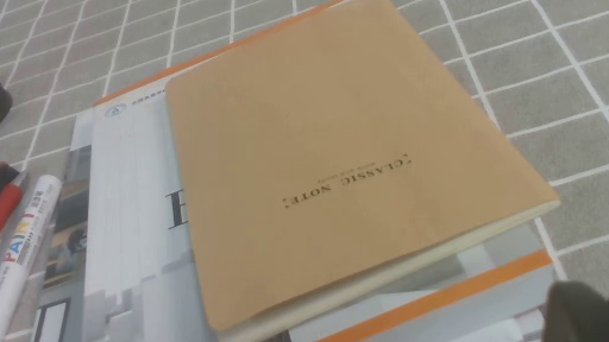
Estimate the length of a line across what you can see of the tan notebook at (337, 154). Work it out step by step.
Actual size ≈ 14.4 cm
Edge pixels: (189, 222), (468, 95)
Apparent size = √((468 - 189)² + (222 - 95)²) = 307 px
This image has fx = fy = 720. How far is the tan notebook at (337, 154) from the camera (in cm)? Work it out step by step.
Depth = focal length · actual size / apparent size = 720 · 14.4 / 307 = 33.8 cm
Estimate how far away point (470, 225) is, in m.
0.276
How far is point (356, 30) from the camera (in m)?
0.423
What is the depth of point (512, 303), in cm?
27.2
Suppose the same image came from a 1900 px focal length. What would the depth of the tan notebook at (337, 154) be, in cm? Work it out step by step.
Depth = focal length · actual size / apparent size = 1900 · 14.4 / 307 = 89.1 cm
